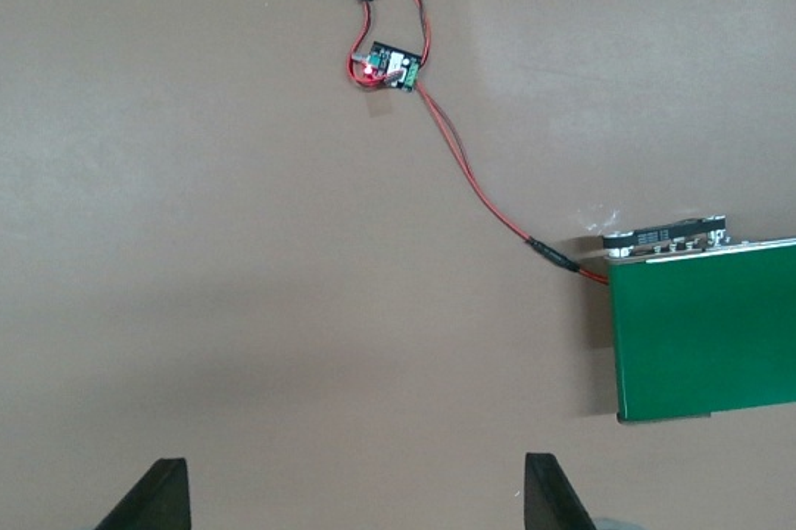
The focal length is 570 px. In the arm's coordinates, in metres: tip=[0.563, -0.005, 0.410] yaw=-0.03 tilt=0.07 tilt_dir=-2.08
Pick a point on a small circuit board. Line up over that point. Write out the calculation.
Small circuit board: pixel (393, 62)
Where the gripper would land: (399, 252)
Error right in the picture ≈ -0.003 m
Error up in the picture ≈ 0.184 m
Picture right, in the arm's axes = (cos(yaw), sin(yaw)) = (cos(-0.03), sin(-0.03)) = (1.000, -0.030)
Picture up, in the arm's axes = (-sin(yaw), cos(yaw)) = (0.030, 1.000)
Move = error right × picture right + error up × picture up = -0.003 × (1.000, -0.030) + 0.184 × (0.030, 1.000) = (0.003, 0.184) m
New position = tip + move = (0.563, -0.005) + (0.003, 0.184) = (0.566, 0.179) m
Length of the move = √(0.003² + 0.184²) = 0.184 m
Already lined up (within 0.02 m)? 0.184 ≥ 0.02, so no
